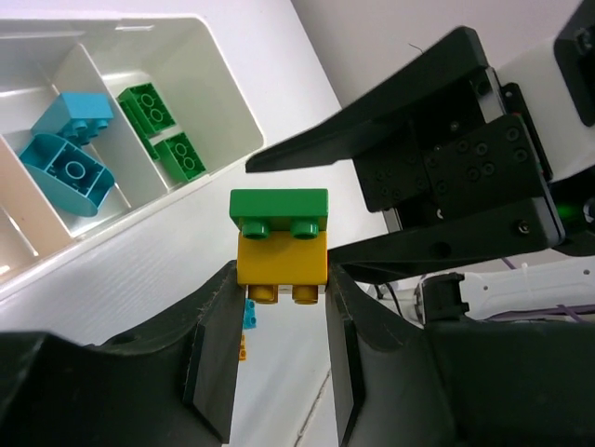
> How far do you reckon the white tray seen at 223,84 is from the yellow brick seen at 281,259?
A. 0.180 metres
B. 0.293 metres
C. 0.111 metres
B
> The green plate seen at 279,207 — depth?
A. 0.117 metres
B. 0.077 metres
A
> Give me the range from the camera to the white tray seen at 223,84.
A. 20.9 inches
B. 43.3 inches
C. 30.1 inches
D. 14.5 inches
D
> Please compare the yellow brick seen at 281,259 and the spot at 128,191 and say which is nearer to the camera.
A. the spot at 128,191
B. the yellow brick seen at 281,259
B
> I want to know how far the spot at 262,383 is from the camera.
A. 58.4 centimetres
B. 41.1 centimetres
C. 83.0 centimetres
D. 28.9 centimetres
B
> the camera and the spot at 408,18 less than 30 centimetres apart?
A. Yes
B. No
B
